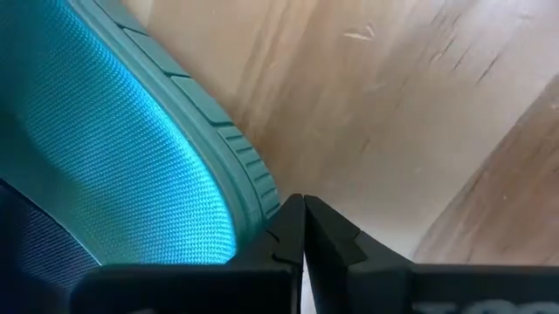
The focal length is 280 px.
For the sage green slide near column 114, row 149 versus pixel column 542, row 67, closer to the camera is pixel column 542, row 67.
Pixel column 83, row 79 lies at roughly eleven centimetres from the camera.
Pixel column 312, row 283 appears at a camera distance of nine centimetres.
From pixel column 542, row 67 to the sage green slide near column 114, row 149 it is fifteen centimetres.
